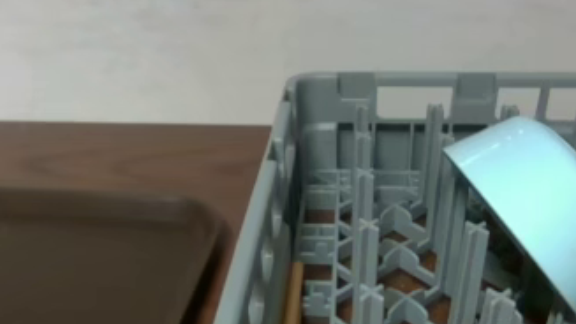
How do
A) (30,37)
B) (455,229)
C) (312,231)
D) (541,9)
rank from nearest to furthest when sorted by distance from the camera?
(455,229) < (312,231) < (541,9) < (30,37)

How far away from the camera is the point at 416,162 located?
48.8 centimetres

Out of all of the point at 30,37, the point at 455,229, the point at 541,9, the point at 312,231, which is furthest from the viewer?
the point at 30,37

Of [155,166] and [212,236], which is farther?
[155,166]

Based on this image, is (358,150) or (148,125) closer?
(358,150)

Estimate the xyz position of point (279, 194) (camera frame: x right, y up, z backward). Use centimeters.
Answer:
(-0.5, -2.0, -33.8)

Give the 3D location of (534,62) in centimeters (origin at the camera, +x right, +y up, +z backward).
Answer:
(24.2, 9.7, -56.5)

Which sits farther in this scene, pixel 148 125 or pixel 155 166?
pixel 148 125

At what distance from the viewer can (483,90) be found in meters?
0.451

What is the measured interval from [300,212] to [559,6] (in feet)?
1.046

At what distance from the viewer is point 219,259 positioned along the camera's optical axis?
1.364ft

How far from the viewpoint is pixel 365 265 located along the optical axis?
304 millimetres

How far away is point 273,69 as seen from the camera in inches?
23.53

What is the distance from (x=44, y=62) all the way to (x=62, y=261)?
0.960 ft

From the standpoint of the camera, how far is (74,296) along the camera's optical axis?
1.242 feet

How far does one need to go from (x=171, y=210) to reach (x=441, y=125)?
0.741 feet

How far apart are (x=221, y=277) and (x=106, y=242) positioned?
102mm

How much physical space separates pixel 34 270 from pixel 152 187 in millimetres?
134

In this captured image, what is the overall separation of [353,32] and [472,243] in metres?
0.332

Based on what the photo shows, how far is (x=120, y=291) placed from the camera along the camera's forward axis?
38.3cm

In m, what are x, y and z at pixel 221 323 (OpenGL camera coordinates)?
(-0.025, -0.062, -0.214)

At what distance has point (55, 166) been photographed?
1.816 ft

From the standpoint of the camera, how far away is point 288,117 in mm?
394
